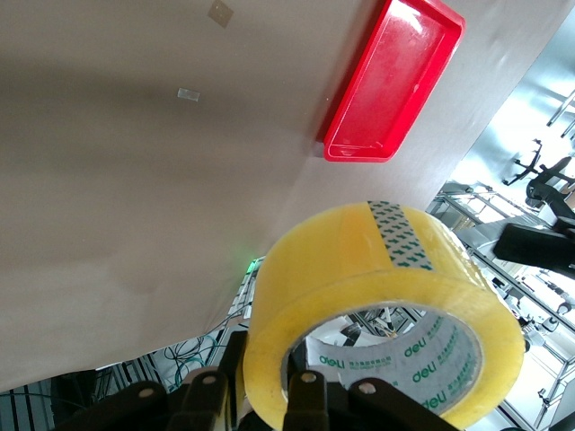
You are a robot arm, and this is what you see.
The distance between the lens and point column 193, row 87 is 49.1 cm.
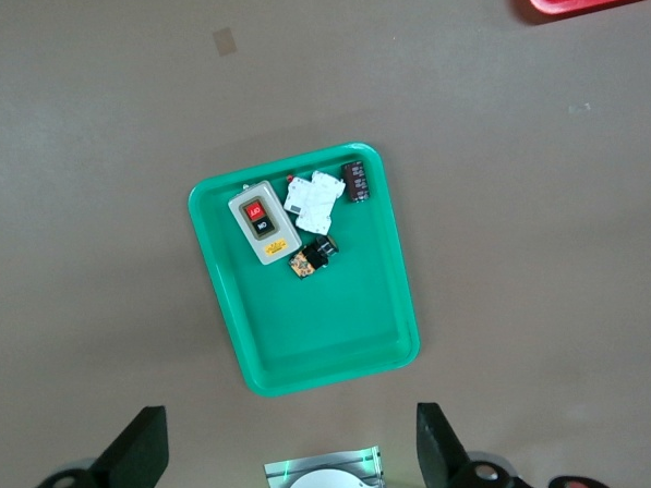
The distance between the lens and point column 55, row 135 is 55.5 cm.
